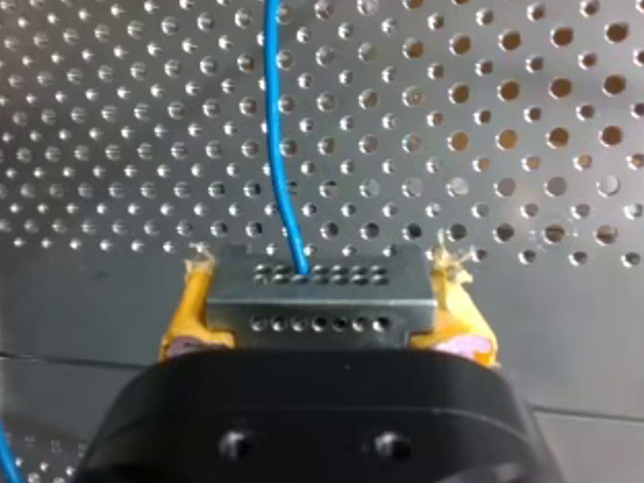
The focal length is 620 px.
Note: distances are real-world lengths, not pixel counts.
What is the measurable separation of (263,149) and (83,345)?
6.36 inches

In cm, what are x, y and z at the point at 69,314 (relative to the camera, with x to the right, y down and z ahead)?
(-14.6, 4.2, 35.7)

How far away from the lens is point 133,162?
0.327m

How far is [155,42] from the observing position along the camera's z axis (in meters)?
0.311

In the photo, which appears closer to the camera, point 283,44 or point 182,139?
point 283,44

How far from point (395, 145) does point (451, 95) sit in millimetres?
32

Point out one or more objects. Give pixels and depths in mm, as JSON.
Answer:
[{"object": "connector", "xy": [316, 294], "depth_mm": 112}]

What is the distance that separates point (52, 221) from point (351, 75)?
190mm

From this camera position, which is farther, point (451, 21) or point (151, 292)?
point (151, 292)

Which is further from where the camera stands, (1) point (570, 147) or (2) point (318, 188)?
(2) point (318, 188)

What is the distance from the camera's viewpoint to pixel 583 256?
0.873 ft

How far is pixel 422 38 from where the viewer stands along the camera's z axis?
0.270m

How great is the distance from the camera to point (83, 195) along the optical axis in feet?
1.121

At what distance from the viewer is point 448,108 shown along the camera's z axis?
0.272m

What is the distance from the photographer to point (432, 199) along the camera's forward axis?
0.281m

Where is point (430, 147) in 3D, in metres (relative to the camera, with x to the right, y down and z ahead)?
(0.048, -0.042, 0.277)

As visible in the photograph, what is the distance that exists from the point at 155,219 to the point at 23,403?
0.155 m

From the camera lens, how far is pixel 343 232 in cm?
29.7
